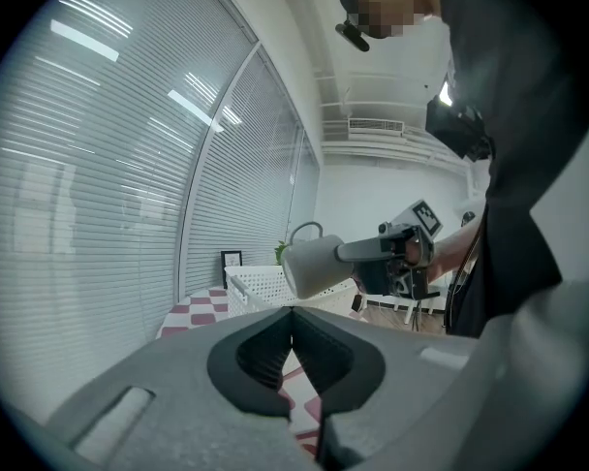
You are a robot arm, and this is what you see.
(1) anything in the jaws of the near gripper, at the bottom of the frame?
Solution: Nothing visible, they look empty.
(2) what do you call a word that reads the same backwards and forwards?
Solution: It's called a palindrome.
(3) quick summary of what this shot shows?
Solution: A wide-angle view from a gripper shows a white basket on a checkered surface, a second gripper device by a pale rounded object, and a person in dark clothes beside a wall of glass and blinds.
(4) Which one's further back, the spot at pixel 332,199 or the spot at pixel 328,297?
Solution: spot at pixel 332,199
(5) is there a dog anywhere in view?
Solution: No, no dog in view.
